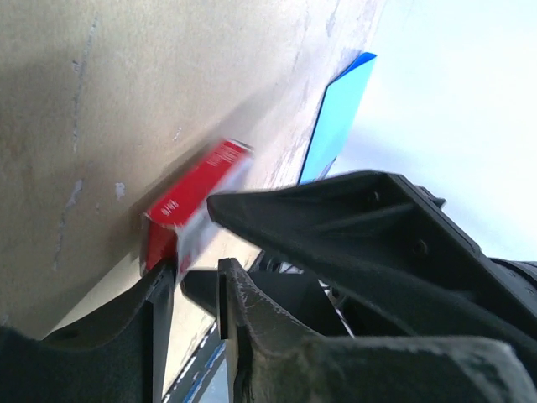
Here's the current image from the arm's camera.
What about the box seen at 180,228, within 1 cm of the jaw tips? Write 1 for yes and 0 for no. 0
